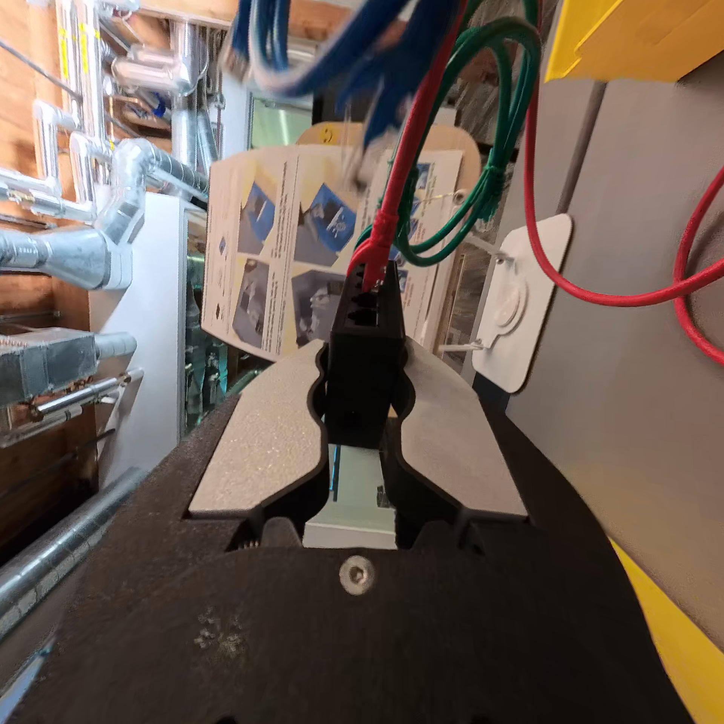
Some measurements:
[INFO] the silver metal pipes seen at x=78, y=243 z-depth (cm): 206.6
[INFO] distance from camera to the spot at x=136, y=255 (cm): 253.4
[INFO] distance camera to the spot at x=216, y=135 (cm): 346.1
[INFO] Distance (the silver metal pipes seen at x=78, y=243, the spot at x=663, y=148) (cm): 290.3
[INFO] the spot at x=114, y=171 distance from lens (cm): 219.2
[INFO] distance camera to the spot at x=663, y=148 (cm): 25.4
